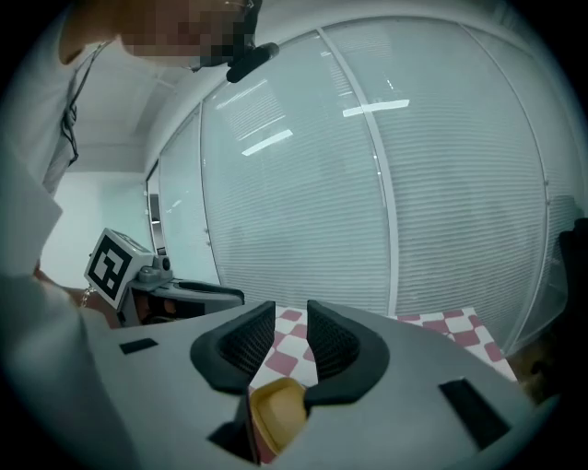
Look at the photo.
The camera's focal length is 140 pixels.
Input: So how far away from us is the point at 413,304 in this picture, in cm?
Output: Maybe 46.5 centimetres.
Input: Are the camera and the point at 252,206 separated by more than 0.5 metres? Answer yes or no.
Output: yes
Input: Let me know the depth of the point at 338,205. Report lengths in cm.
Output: That's 54.9 centimetres.
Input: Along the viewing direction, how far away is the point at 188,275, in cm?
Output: Somewhere near 118.3 centimetres.
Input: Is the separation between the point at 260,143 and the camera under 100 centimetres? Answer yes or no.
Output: yes
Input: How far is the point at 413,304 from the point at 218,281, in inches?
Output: About 47.1 inches.
